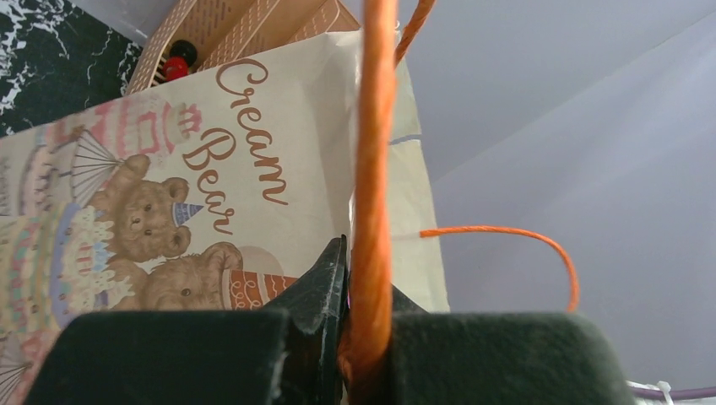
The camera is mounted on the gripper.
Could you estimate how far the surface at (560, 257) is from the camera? 0.784 m
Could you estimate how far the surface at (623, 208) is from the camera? 0.741 m
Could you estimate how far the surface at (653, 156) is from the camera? 0.743 m
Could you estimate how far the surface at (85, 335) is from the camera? 0.034 m
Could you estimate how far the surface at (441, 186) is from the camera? 1.047 m
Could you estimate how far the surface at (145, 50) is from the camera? 0.551 m
